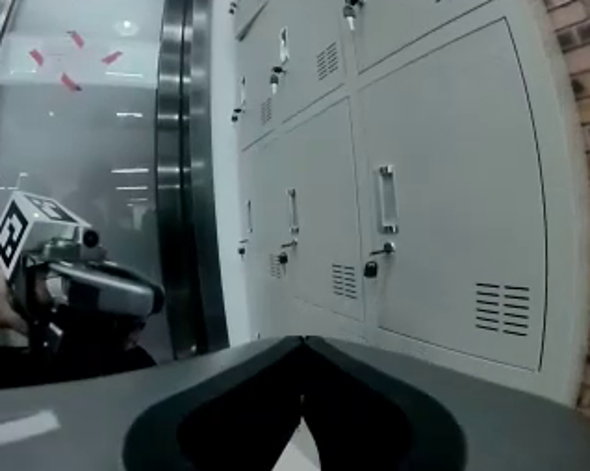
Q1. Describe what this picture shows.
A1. A wide-angle view from a gripper shows a bank of pale metal lockers with keys in their locks, next to a glass panel that reflects a device with black-and-white square markers.

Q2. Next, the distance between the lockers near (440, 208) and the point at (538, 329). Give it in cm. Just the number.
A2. 19.6

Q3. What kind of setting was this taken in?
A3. It is an indoor space with a glass panel on the left and a brick-patterned wall at the right edge.

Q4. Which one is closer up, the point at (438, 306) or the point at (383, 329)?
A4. point at (438, 306)

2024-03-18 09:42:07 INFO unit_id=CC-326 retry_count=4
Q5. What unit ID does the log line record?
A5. The log line records the unit ID CC-326.

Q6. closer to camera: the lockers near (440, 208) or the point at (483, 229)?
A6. point at (483, 229)

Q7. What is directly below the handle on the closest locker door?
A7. A lock with a key hanging from it is below the handle.

